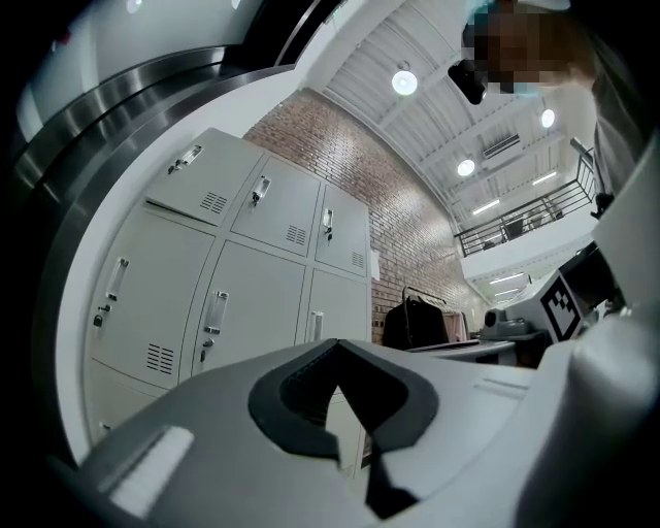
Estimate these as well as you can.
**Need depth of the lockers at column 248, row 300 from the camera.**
15.3 in

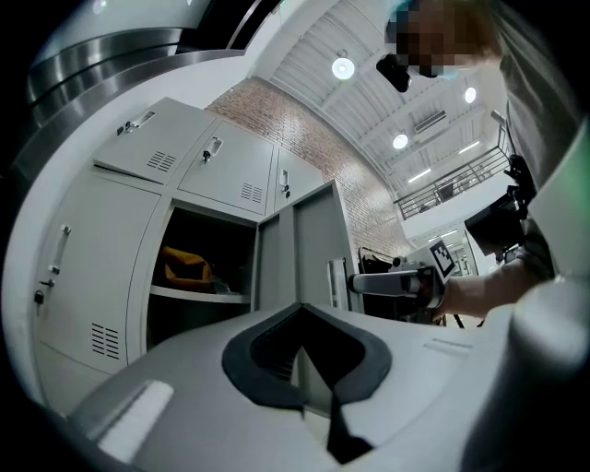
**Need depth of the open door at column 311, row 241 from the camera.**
10.5 in

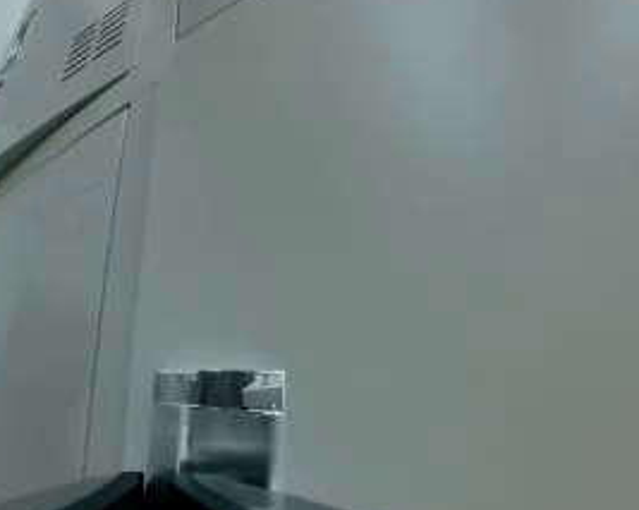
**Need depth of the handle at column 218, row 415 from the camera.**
4.2 in

